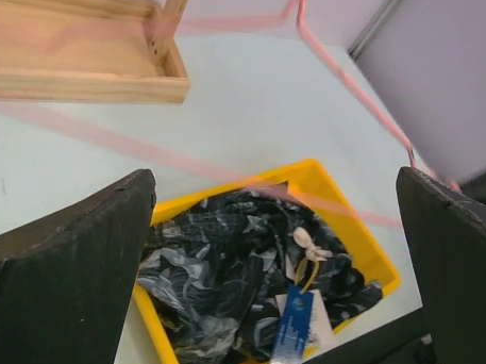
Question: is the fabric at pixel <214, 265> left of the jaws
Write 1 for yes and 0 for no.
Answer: 1

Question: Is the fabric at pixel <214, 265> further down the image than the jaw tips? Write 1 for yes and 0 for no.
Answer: 1.

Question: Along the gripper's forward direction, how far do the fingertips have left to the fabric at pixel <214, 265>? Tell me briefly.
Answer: 11.4 cm forward.

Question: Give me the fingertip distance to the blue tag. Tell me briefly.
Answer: Looks like 40.8 cm.

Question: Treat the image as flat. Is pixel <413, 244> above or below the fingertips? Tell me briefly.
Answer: Pixel <413, 244> appears below the fingertips in the image.

